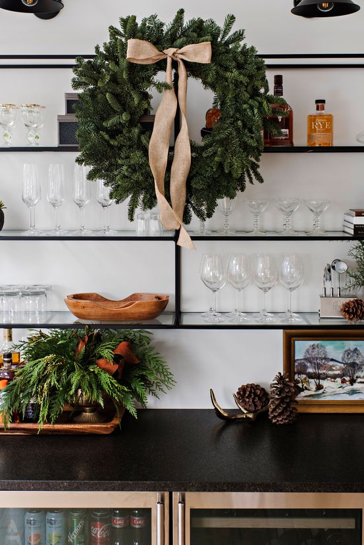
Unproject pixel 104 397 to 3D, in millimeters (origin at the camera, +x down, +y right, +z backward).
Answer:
(461, -284, -2413)

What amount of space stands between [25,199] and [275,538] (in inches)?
57.1

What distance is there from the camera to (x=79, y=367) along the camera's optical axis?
2.29m

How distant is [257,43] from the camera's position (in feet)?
8.10

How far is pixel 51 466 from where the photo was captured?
2.05 metres

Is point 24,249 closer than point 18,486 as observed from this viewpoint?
No

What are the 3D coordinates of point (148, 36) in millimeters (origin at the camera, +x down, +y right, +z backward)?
(-805, -114, -2184)

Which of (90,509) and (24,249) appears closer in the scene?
(90,509)

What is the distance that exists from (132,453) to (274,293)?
0.86 m

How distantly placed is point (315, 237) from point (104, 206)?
0.80 m

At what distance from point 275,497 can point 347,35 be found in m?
1.70

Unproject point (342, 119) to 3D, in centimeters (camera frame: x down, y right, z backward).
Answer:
(-60, 63, -253)

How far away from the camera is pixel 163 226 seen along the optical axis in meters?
2.32

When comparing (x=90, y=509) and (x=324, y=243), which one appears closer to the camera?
(x=90, y=509)

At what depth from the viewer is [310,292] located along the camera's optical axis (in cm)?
260

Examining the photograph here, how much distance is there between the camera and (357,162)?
2542 mm

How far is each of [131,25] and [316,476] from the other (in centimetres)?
156

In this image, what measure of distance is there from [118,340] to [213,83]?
39.5 inches

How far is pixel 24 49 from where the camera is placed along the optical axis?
2494 millimetres

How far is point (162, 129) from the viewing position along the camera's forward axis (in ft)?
7.24

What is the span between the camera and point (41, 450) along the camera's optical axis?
85.9 inches
